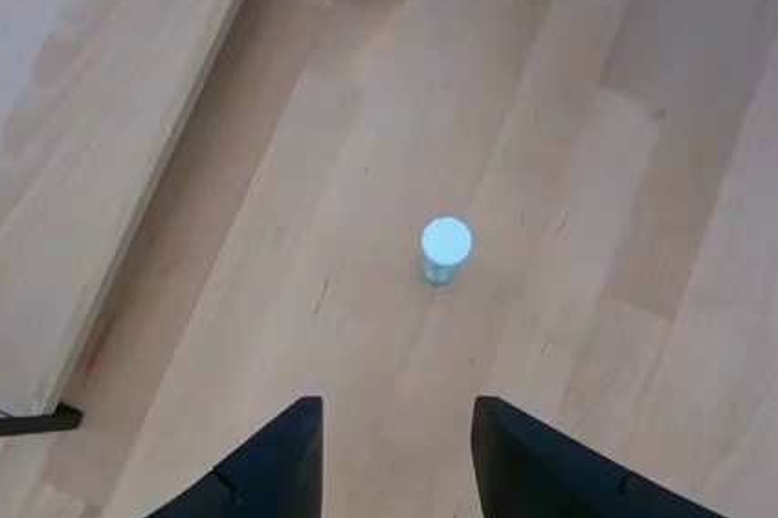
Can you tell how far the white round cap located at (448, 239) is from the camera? Roughly 32.2 centimetres
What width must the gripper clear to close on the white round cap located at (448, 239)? Roughly 2.6 centimetres
